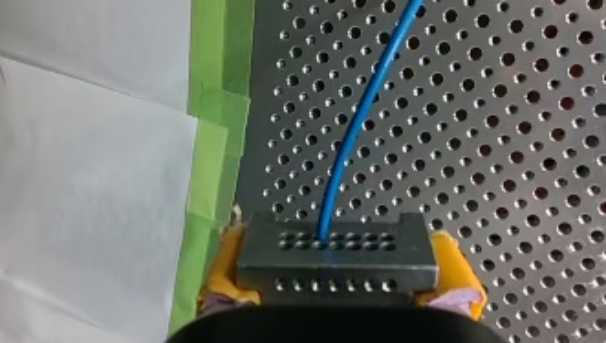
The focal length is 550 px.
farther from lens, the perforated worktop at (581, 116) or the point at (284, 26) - the point at (284, 26)
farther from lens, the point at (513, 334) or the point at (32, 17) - the point at (32, 17)
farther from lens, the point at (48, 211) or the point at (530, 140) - the point at (48, 211)
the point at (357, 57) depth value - 37.3 centimetres
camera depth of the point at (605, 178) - 33.9 centimetres
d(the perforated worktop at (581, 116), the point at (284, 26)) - 20.3 centimetres
